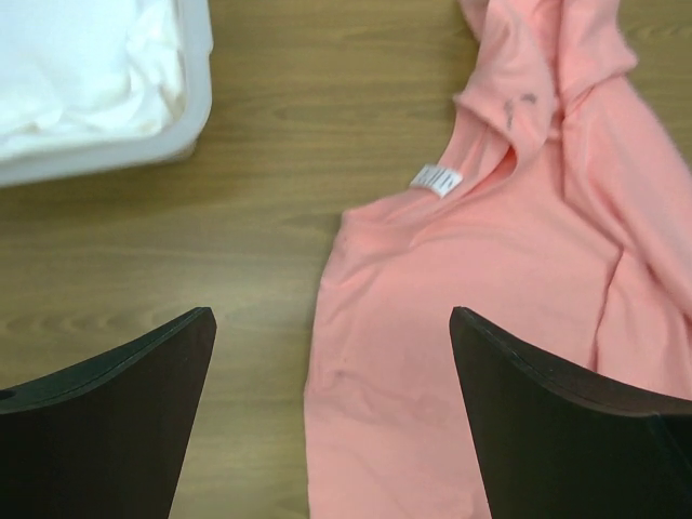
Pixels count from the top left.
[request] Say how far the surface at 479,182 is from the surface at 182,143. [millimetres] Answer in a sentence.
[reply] It comes to 221 mm.
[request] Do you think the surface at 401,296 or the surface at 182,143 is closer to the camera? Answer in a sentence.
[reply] The closer one is the surface at 182,143.
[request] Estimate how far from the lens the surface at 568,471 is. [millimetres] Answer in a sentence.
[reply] I'd say 71 mm.
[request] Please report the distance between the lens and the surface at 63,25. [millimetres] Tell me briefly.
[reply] Close to 316 mm.
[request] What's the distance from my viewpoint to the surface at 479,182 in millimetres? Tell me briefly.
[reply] Maybe 337 mm.
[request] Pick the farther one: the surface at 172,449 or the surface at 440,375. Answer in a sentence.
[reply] It's the surface at 440,375.
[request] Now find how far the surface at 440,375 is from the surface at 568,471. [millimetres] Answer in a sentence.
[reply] The distance is about 276 mm.
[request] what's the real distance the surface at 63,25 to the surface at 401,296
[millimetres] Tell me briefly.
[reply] Somewhere around 332 mm.
